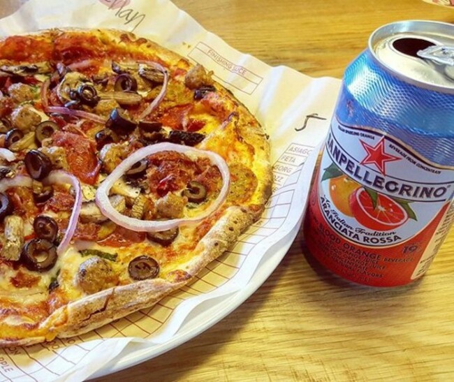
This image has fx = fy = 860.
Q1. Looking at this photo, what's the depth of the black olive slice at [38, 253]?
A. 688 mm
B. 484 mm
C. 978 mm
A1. B

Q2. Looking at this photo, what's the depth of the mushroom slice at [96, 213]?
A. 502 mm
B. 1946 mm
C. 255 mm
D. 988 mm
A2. A

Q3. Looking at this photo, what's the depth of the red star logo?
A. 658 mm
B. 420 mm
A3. B

